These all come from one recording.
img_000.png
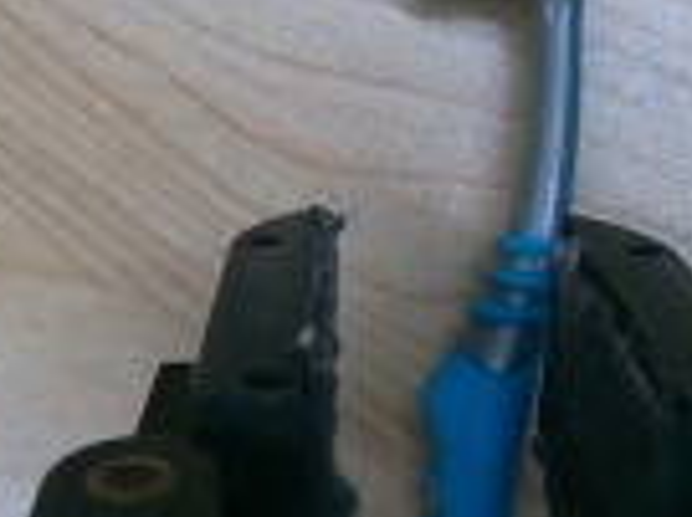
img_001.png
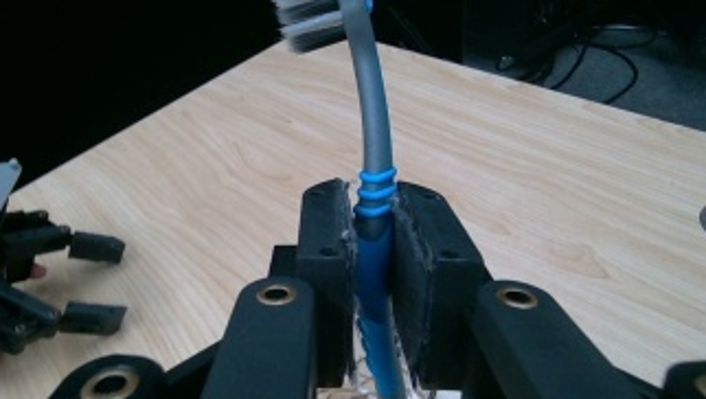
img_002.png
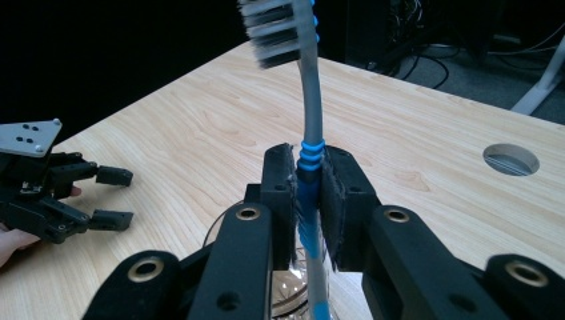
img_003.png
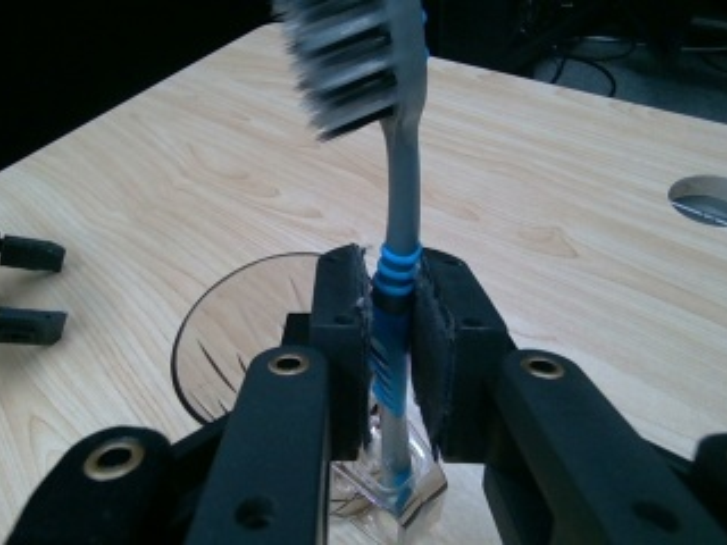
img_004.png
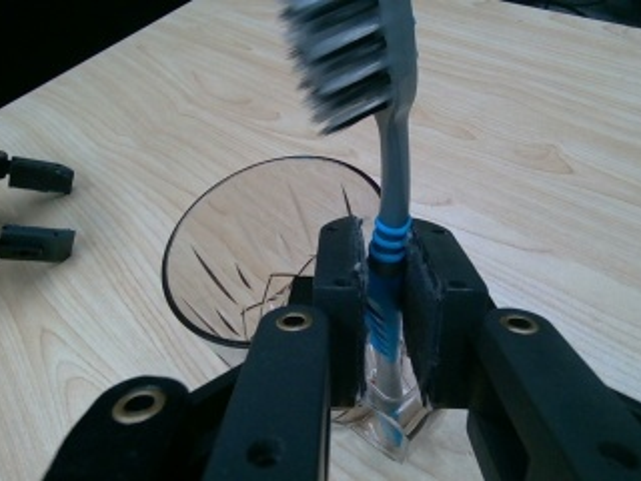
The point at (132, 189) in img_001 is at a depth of 465 mm.
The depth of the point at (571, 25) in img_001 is 1637 mm.
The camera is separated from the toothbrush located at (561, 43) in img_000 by 115 mm.
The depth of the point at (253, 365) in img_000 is 78 mm.
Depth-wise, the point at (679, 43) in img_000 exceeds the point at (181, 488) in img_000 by 52 mm.
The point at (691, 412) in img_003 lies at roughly 231 mm from the camera.
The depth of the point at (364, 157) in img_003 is 405 mm.
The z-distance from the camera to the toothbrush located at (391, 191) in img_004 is 87 mm.
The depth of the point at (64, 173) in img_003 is 465 mm.
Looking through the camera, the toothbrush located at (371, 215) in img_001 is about 96 mm away.
